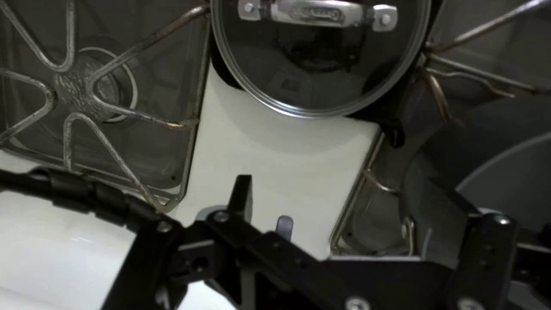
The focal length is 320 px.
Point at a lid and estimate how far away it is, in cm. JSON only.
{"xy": [316, 70], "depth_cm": 27.5}
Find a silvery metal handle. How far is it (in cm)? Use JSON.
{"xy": [322, 13], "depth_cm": 22.0}
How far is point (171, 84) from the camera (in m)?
0.31
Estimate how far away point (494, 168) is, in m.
0.18
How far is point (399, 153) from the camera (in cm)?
30.7
